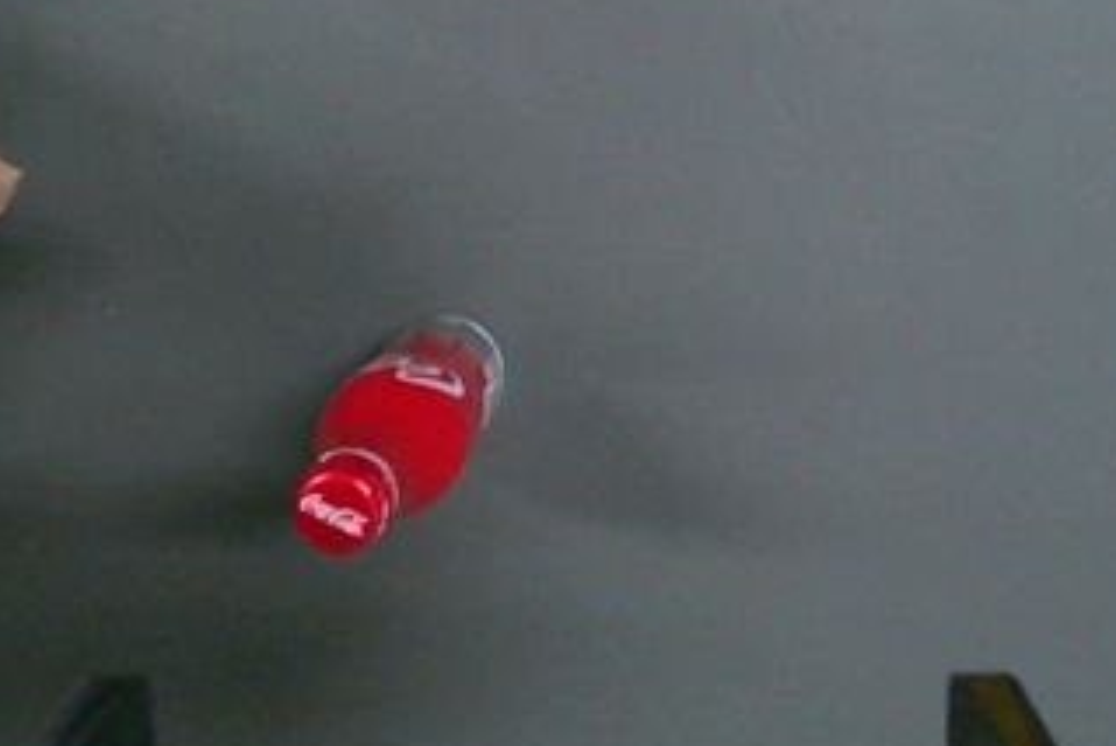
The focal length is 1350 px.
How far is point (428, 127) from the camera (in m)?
0.580
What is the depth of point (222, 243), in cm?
58.6
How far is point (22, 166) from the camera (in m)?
0.582
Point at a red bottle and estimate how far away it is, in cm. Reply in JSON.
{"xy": [400, 429], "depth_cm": 45.2}
